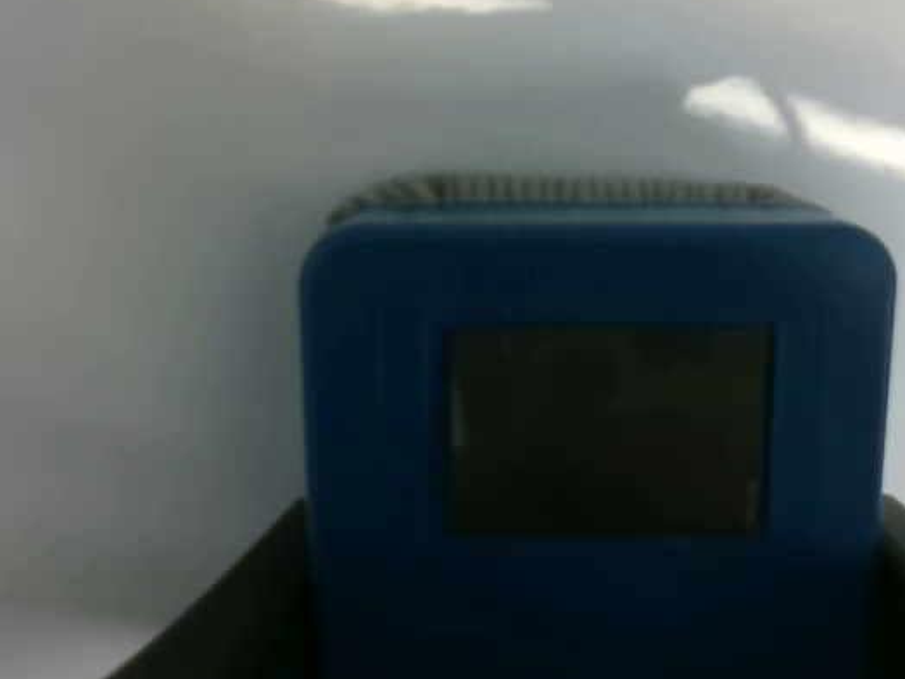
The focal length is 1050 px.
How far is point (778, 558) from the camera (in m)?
0.102
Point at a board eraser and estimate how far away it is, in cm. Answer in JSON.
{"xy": [596, 474], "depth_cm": 9.9}
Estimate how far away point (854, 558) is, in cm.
10.2
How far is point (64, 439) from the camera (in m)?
0.132
